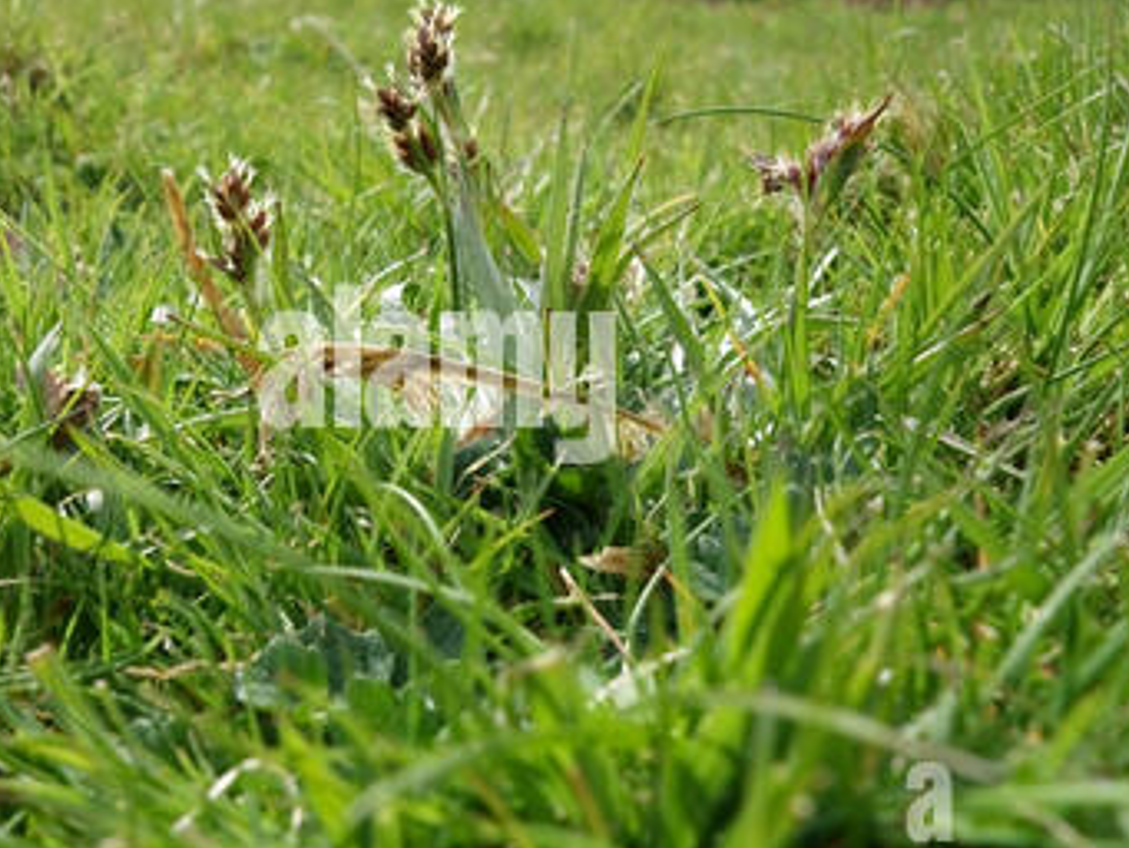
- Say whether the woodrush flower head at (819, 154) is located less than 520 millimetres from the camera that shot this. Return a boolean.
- True
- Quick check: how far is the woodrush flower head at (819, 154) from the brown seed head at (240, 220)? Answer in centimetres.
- They're about 7.6 centimetres apart.
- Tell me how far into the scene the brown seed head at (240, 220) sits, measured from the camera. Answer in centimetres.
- I'd estimate 25.9 centimetres.
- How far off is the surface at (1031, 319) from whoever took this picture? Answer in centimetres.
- It's 26.1 centimetres away.
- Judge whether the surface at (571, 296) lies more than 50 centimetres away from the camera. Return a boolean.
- False
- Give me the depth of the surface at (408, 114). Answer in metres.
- I'd say 0.257 metres.
